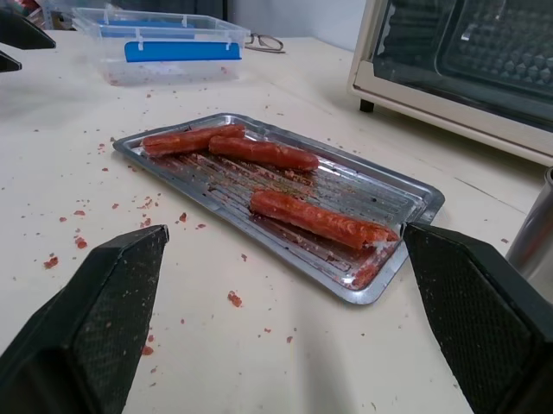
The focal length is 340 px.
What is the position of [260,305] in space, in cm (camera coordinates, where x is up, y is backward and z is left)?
(-5.1, -17.2, 0.6)

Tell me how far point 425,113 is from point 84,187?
35.4cm

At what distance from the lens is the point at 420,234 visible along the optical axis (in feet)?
0.309

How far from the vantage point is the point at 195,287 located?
17.9cm

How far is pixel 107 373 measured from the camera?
0.064 m

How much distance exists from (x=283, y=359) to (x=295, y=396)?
17mm

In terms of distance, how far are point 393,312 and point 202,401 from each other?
0.333 feet

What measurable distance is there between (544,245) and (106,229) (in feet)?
0.739

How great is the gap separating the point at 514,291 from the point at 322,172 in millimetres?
233

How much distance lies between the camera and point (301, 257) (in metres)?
0.203

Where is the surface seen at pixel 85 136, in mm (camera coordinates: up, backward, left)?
(64, -319, 175)

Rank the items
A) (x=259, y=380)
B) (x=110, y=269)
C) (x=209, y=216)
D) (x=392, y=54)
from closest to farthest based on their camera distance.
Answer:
(x=110, y=269) < (x=259, y=380) < (x=209, y=216) < (x=392, y=54)

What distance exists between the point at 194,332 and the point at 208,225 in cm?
8.0

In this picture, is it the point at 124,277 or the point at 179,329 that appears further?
the point at 179,329

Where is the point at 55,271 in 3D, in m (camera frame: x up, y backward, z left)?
(-0.036, -0.180, 0.115)

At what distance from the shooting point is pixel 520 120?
332 mm

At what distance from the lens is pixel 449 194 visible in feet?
0.943

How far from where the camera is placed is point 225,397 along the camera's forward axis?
134 mm

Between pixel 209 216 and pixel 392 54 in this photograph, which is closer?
pixel 209 216

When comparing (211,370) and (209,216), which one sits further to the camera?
(209,216)

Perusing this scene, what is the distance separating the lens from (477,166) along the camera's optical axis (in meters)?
0.345

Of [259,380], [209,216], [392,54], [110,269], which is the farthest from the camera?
[392,54]

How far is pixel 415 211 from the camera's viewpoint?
248 millimetres
